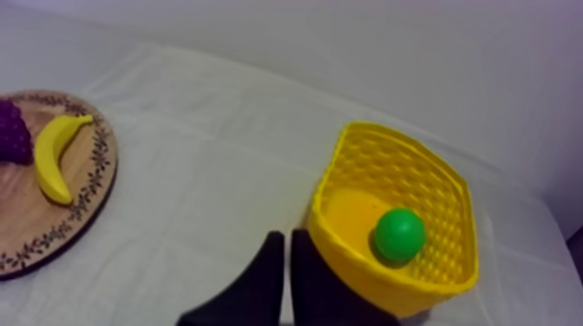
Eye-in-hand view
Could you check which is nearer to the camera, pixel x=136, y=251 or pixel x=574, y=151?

Pixel x=136, y=251 sits closer.

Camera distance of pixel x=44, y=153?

That's 0.290m.

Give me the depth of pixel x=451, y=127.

Its depth is about 0.639m.

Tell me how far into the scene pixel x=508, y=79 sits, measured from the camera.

I'd estimate 0.557m.

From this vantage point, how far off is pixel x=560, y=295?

Somewhere near 0.434m.

